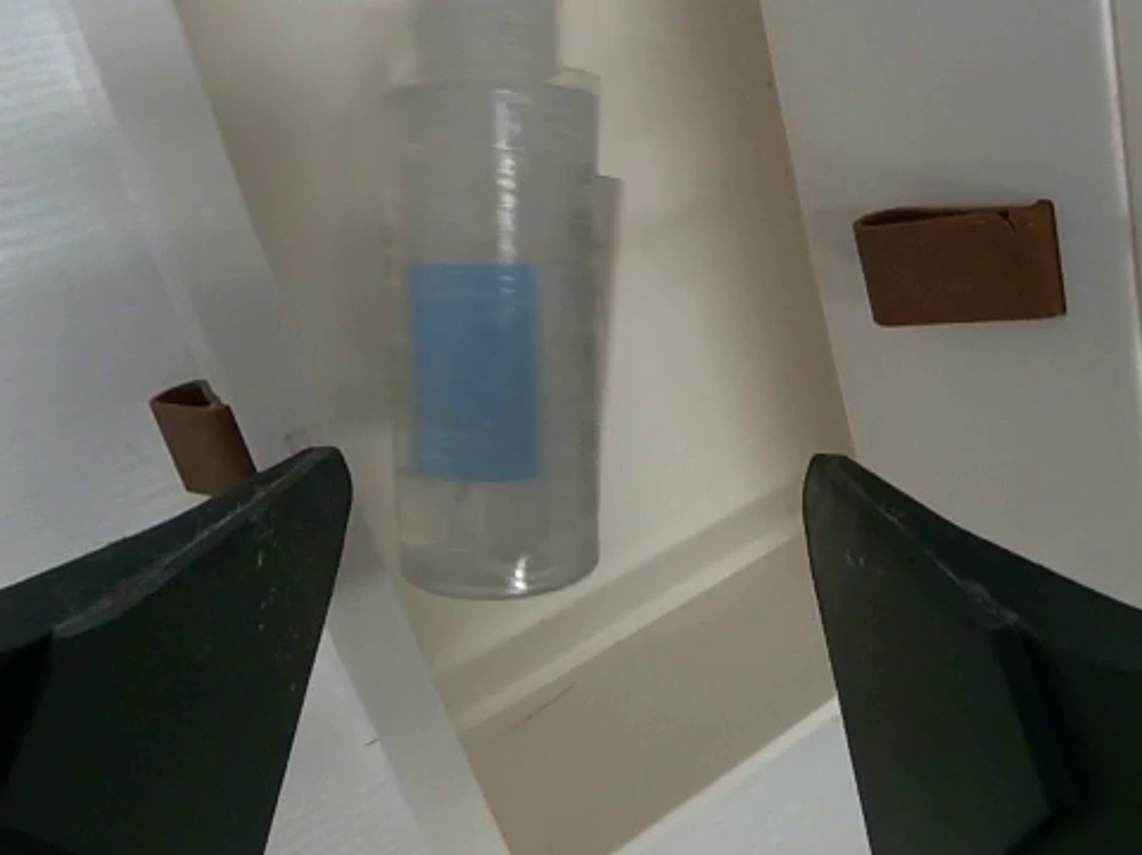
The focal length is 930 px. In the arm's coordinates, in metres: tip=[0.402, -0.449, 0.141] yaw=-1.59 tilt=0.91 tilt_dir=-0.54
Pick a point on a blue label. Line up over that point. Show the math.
Blue label: pixel (483, 352)
Spot straight below the gripper: (430, 412)
Offset right in the image ≈ 0.009 m
Offset up in the image ≈ 0.013 m
Image right, in the arm's axes = (cos(yaw), sin(yaw)) = (cos(-1.59), sin(-1.59)) = (-0.019, -1.000)
Image up, in the arm's axes = (-sin(yaw), cos(yaw)) = (1.000, -0.019)
Move = offset right * image right + offset up * image up = 0.009 * (-0.019, -1.000) + 0.013 * (1.000, -0.019) = (0.013, -0.009) m
Target = tip + move = (0.402, -0.449) + (0.013, -0.009) = (0.415, -0.458) m
Distance to move = sqrt(0.013^2 + (-0.009)^2) = 0.016 m
Lined up before the move (within 0.02 m)? 0.016 < 0.02, so yes
